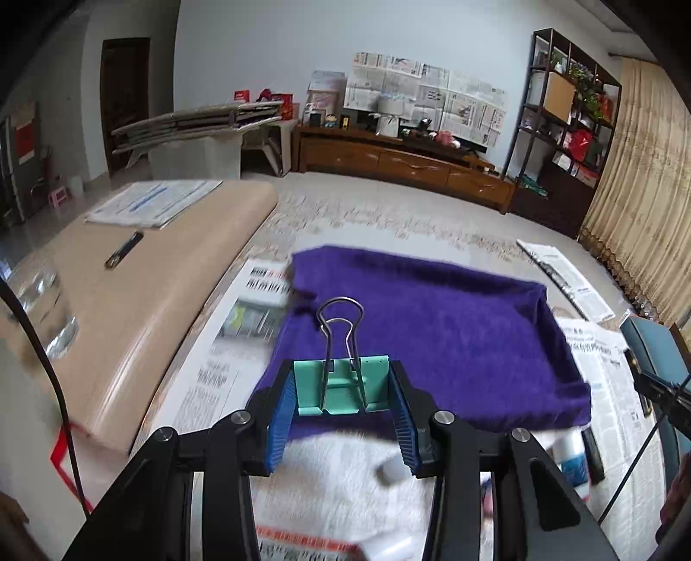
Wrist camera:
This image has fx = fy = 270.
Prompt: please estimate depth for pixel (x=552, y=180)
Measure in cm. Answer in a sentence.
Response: That's 173.0cm.

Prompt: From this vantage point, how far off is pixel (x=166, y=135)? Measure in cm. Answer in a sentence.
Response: The camera is 91.4cm from pixel (x=166, y=135).

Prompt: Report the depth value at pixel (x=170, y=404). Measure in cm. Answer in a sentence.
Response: I'd say 19.1cm.

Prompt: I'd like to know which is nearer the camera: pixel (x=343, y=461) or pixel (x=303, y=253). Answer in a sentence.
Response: Pixel (x=343, y=461) sits closer.

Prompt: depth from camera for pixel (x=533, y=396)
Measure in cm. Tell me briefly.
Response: Looks like 22.5cm.

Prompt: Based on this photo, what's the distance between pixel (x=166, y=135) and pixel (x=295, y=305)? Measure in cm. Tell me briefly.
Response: Best guess: 134.9cm.

